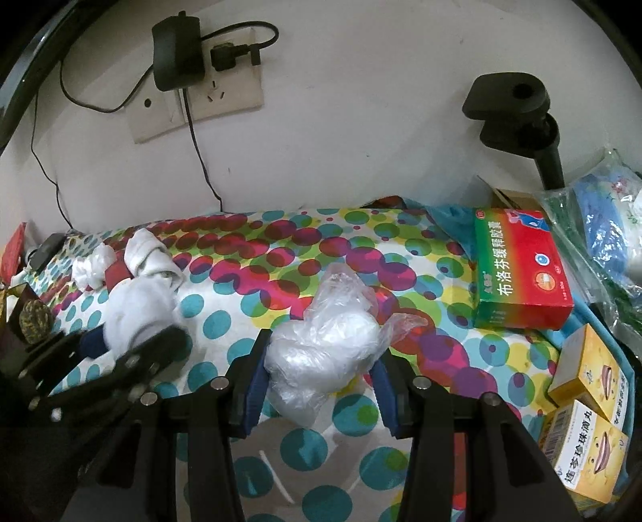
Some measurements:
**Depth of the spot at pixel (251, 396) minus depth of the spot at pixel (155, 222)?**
-20.9cm

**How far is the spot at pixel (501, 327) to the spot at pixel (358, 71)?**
23.0cm

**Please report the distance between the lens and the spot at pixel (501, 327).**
13.5cm

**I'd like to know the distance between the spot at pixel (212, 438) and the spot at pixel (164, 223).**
30.7cm

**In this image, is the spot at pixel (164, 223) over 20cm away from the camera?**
Yes

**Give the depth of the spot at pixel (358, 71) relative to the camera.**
15.8cm

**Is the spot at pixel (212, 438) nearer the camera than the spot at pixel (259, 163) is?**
Yes

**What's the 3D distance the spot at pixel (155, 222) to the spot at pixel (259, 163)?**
17.9cm

